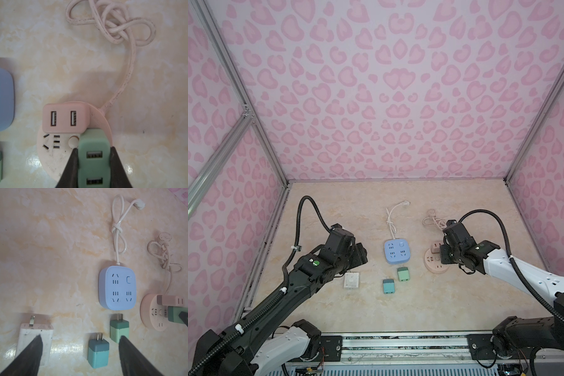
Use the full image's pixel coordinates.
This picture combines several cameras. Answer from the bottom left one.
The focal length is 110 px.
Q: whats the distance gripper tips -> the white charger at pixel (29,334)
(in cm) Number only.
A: 11.1
